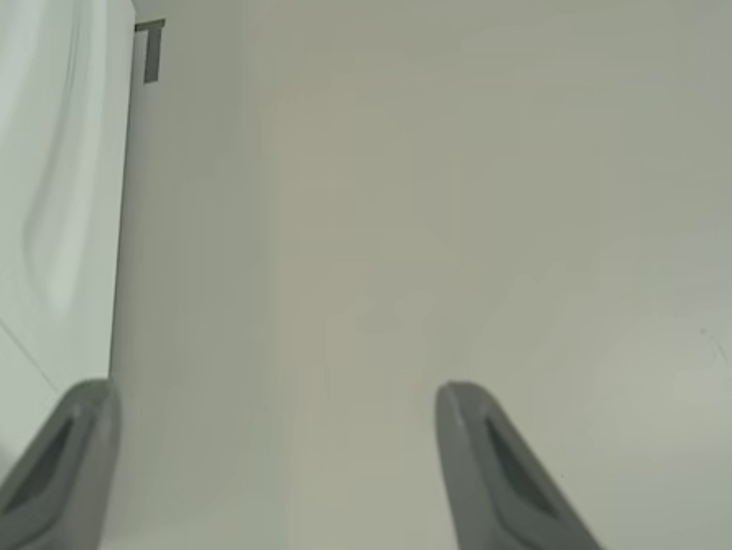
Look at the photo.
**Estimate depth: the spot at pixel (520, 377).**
Roughly 45.3 centimetres.

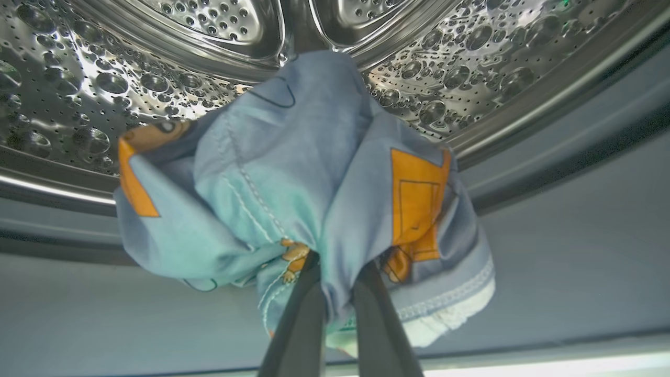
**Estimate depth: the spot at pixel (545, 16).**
Roughly 21.0 centimetres.

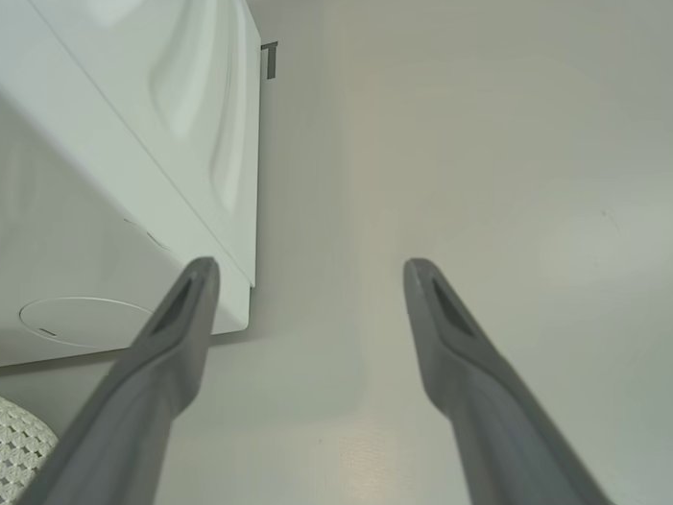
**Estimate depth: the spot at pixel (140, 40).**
Roughly 31.6 centimetres.

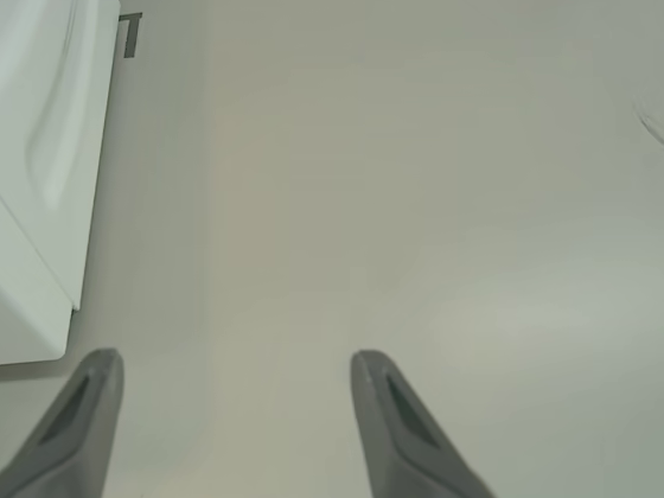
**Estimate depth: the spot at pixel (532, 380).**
Roughly 41.1 centimetres.

